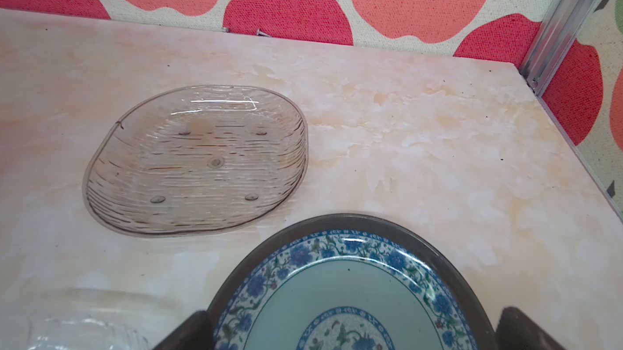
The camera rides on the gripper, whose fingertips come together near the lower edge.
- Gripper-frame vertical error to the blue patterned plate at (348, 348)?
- Shift 0.065 m down.
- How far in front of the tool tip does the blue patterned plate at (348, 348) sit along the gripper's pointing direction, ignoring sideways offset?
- 0.036 m along the approach axis.
